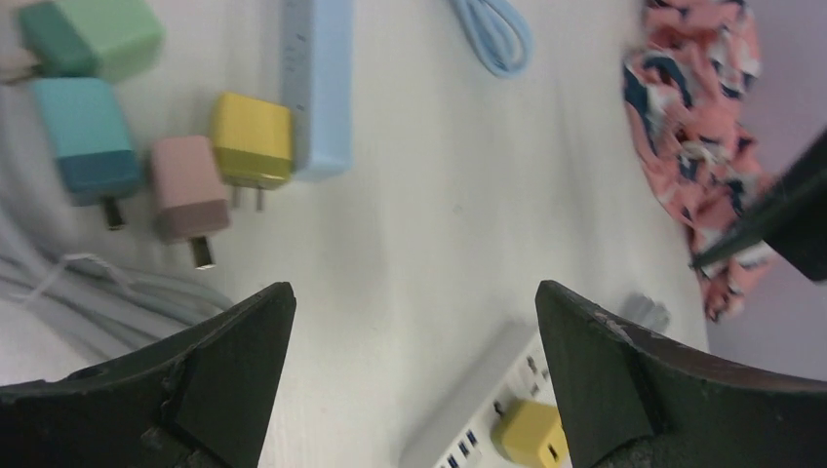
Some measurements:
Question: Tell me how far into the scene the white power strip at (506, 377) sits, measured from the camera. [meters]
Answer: 0.321 meters

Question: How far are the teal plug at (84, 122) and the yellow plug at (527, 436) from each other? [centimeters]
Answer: 29.8 centimeters

